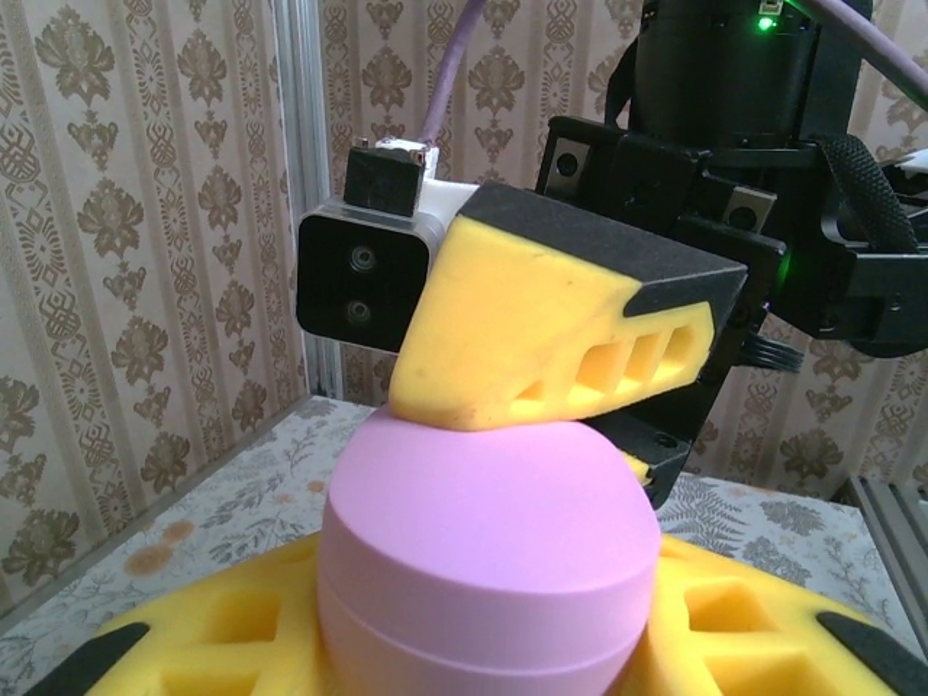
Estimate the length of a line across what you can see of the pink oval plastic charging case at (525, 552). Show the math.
Actual span ~ 4.0 cm
Endpoints: (319, 552), (657, 552)
Span in pixels = 657 - 319 = 338 px
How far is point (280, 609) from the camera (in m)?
0.072
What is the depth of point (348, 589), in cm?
6.3
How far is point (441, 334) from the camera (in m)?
0.083
